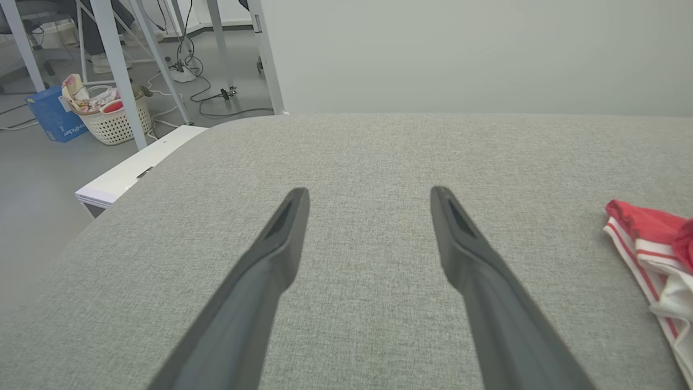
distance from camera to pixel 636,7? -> Roughly 44.8 centimetres.
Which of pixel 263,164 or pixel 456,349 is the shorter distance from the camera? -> Pixel 456,349.
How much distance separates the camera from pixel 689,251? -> Roughly 16.7 centimetres.
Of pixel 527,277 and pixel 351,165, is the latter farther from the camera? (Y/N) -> Y.
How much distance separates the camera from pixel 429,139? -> Roughly 34.9 centimetres.
